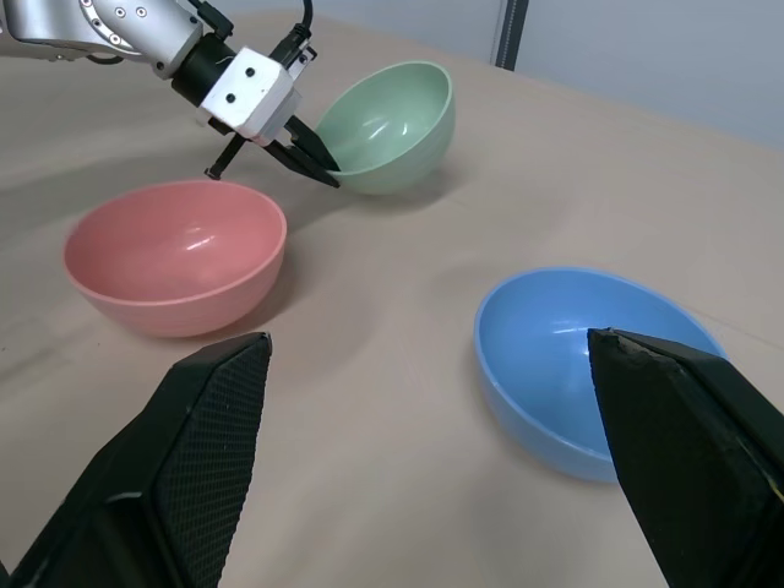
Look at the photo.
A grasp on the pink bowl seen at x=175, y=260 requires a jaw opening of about 12 centimetres.
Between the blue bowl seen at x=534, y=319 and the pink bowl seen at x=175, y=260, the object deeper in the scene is the pink bowl.
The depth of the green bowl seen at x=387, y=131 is 44 centimetres.
